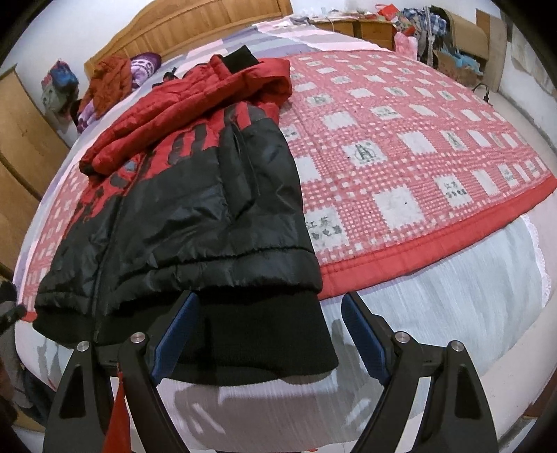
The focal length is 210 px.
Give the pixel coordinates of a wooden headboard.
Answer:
[195, 31]

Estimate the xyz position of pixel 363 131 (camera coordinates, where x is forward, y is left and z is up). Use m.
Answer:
(0.228, -0.115, 0.130)

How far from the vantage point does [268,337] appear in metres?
0.115

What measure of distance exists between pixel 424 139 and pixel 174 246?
306 mm

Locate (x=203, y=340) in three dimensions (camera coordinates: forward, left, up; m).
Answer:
(0.125, 0.046, -0.070)

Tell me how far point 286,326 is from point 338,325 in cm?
5.0

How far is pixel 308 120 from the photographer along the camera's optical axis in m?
0.264

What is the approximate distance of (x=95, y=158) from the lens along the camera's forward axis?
0.287 m

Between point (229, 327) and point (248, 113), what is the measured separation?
0.230 meters

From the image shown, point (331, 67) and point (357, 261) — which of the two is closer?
point (357, 261)

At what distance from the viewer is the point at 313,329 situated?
4.40 inches

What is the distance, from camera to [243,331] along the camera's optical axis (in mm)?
121

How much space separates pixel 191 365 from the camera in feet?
0.437

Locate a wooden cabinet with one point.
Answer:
[24,139]

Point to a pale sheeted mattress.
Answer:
[452, 313]

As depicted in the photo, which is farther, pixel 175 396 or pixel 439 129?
pixel 439 129

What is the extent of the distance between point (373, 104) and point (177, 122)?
1.018 ft

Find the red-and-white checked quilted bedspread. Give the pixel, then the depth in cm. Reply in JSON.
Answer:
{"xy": [400, 163], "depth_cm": 19.2}

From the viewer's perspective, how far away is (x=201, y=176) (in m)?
0.202

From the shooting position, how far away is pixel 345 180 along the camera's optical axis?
19.7 centimetres

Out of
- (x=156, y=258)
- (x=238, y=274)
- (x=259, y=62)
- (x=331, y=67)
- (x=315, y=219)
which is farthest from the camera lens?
(x=331, y=67)
